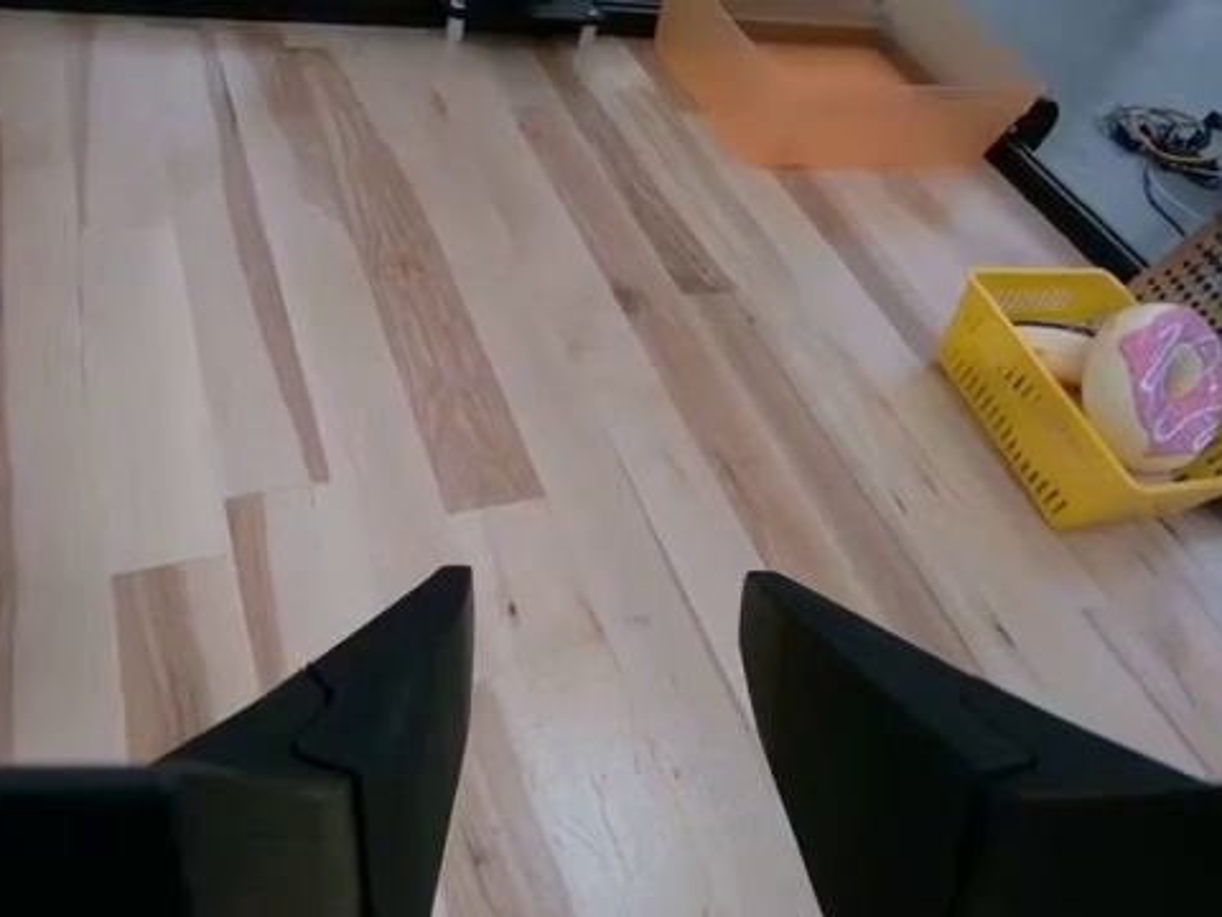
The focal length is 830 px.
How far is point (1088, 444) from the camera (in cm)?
39.9
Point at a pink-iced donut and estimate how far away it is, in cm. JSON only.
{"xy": [1157, 383], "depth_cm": 38.9}
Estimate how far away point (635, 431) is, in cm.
40.9
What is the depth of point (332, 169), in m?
0.478
